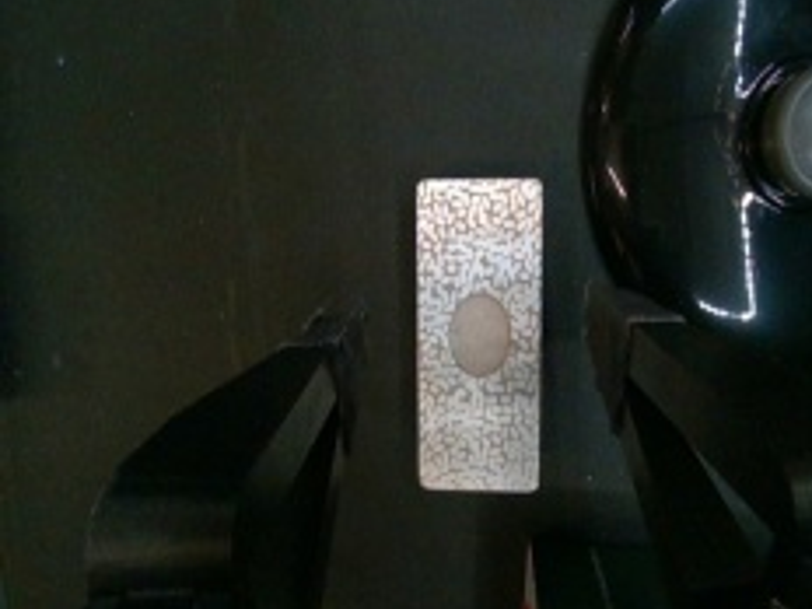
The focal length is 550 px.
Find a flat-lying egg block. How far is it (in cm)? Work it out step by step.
Pixel: (481, 337)
Edges: (421, 336), (537, 336)
Span in pixels = 537 − 421 = 116 px
Physical span ≈ 3.5 cm
Depth = focal length × physical span ÷ span in pixels = 550 × 3.5 ÷ 116 = 16.6 cm
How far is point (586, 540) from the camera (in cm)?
19.1
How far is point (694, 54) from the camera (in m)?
0.168
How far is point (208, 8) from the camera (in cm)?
19.0
